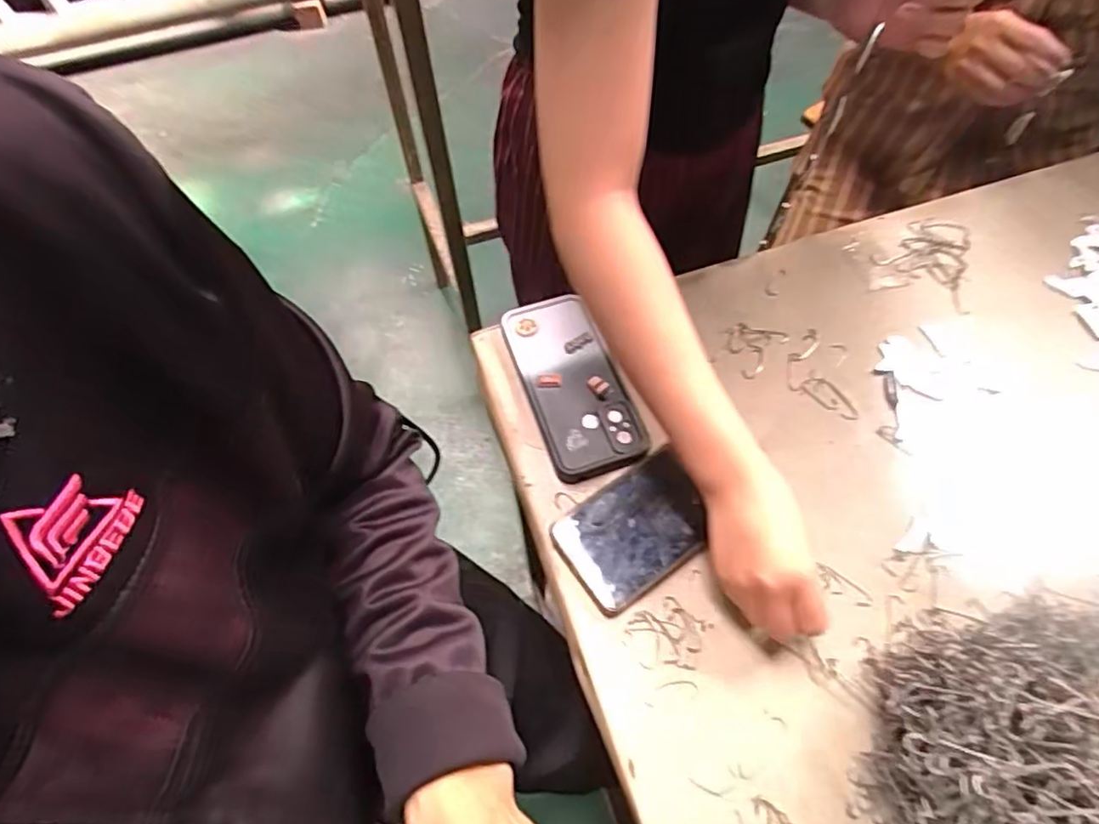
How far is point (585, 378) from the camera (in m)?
0.52
